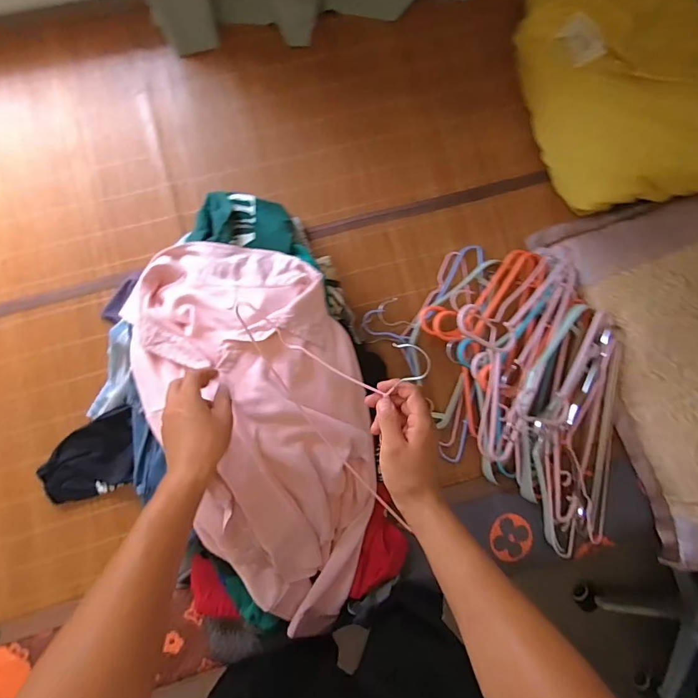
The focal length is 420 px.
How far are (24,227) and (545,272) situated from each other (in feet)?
3.491

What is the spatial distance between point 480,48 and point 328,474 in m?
0.956

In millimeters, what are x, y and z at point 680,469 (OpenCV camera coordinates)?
(620, 222, 790)

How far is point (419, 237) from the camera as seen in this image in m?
0.886

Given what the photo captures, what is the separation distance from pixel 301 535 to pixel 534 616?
0.449 metres

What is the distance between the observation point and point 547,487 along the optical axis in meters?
0.799

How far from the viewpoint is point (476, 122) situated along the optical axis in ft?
2.869

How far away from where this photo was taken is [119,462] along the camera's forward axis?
31.59 inches

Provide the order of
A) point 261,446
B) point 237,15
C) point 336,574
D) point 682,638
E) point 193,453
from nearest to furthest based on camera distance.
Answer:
point 193,453
point 261,446
point 336,574
point 237,15
point 682,638

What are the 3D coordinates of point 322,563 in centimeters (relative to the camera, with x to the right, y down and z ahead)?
(-4.6, 37.6, 78.0)

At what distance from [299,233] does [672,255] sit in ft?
2.413

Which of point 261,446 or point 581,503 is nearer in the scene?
point 261,446

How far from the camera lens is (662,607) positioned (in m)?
1.226

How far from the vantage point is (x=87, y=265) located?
856mm

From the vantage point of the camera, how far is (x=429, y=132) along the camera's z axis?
87.7 cm

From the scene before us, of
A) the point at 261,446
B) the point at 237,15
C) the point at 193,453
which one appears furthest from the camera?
the point at 237,15

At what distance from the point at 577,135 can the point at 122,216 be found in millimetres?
957

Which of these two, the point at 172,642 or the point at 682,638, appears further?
the point at 682,638

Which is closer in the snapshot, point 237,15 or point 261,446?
point 261,446

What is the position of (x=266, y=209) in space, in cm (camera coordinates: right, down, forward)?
(-16.6, -28.3, 83.8)

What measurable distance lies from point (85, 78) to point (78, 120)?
10.1 centimetres

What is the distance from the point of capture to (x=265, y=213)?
828 millimetres

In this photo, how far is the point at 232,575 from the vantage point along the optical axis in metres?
0.726
